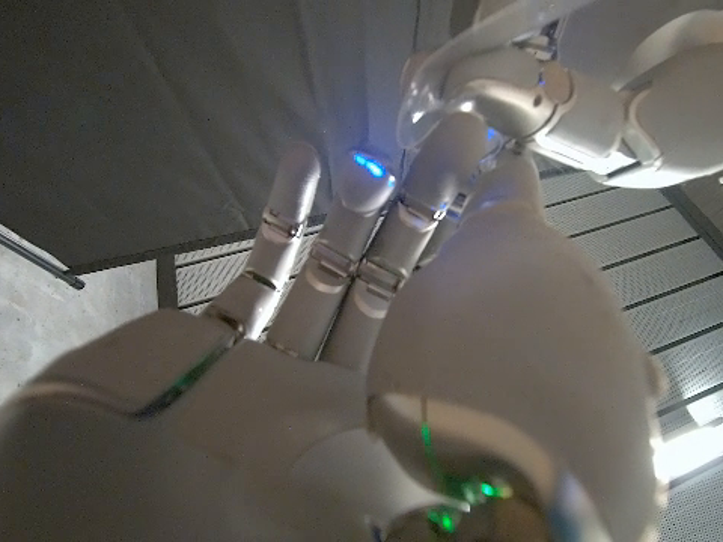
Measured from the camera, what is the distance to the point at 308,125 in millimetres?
578

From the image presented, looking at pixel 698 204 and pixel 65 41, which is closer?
pixel 65 41

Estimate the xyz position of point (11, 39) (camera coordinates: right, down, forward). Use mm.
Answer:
(-406, -248, 410)

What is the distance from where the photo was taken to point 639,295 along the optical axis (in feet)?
5.34

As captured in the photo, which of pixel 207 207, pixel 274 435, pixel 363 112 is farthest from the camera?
pixel 207 207

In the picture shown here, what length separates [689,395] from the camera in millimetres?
1402

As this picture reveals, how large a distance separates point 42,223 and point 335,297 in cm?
77.5

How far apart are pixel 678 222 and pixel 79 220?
2.63 meters

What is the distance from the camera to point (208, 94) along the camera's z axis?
50.3cm

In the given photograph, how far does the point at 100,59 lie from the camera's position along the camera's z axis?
0.44 m

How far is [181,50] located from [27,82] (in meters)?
0.20

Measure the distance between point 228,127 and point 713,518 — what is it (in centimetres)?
199.7

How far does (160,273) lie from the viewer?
4.858 ft

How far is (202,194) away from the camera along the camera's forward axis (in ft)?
2.13

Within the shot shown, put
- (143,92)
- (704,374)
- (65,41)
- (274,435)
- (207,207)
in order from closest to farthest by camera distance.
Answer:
1. (274,435)
2. (65,41)
3. (143,92)
4. (207,207)
5. (704,374)

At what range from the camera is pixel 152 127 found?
1.723ft

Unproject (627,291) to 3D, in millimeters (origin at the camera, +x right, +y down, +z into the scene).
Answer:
(1335, 96, 1640)

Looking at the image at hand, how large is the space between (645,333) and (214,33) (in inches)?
76.89

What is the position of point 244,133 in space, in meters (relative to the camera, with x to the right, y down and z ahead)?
(-0.191, -0.209, 0.564)

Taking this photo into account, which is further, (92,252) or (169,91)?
(92,252)

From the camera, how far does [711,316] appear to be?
157.0 centimetres

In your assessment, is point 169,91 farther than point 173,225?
No

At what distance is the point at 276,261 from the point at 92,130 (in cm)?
56.5
